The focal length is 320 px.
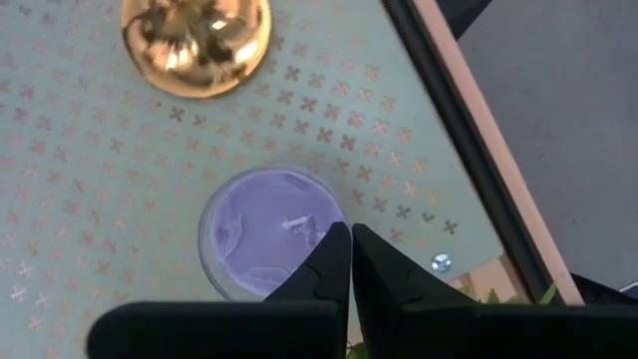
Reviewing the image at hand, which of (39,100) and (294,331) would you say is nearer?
(294,331)

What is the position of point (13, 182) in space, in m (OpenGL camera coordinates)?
(-0.132, -0.001, -0.138)

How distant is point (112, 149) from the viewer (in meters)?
0.138

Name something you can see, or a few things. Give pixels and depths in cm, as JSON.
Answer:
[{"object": "lavender candle jar", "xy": [269, 239], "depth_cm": 12.3}]

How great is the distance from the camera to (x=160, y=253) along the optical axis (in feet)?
0.455

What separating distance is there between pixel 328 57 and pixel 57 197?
0.432 ft

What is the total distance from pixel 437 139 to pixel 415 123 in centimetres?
1.2

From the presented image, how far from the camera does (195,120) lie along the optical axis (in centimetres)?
13.8

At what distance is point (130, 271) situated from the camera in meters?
0.139

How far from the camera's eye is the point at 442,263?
5.42 inches

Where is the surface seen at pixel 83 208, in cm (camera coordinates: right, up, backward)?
(-10.2, -1.2, -13.8)

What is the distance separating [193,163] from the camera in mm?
138

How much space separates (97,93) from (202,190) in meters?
0.063

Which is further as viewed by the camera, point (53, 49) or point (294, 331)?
point (53, 49)

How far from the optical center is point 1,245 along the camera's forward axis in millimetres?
138

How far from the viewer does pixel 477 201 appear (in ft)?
0.456

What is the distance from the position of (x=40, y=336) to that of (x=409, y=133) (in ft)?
0.599

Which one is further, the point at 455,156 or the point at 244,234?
the point at 455,156
